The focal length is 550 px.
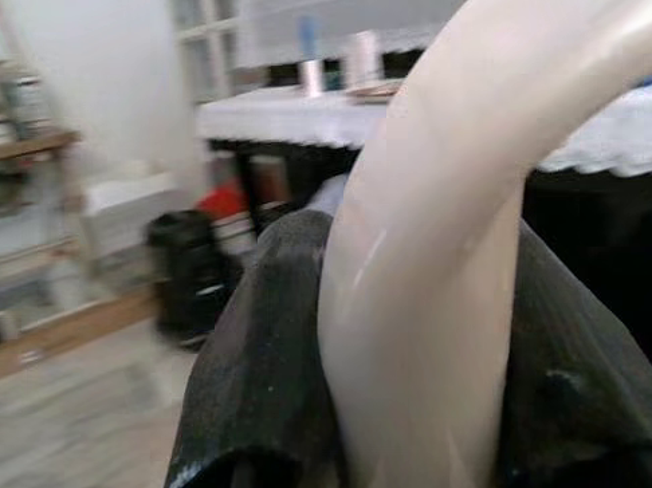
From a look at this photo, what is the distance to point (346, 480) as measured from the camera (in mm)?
64

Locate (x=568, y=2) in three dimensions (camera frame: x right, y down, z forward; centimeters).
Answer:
(2.7, -2.7, 6.0)

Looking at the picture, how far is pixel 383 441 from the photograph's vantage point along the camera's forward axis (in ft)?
0.202

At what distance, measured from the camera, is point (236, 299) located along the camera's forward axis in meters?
0.073

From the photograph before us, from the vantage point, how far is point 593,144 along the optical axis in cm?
80.6

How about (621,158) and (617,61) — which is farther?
(621,158)

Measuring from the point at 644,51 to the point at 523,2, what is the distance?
15mm

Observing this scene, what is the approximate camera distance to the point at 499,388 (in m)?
0.062

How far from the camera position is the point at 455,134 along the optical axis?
64 millimetres

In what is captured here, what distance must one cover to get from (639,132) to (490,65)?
32.57 inches

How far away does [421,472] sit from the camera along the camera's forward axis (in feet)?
0.205

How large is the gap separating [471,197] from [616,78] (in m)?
0.020

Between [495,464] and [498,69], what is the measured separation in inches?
1.80

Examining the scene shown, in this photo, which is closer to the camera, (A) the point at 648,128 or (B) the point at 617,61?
(B) the point at 617,61

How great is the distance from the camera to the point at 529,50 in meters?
0.061

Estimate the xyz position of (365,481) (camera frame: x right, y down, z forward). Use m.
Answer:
(0.005, 0.027, 0.064)

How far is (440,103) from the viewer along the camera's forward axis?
0.067m

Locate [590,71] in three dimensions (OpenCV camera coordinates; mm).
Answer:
(29, -19, 58)

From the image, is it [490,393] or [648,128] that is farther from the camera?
[648,128]
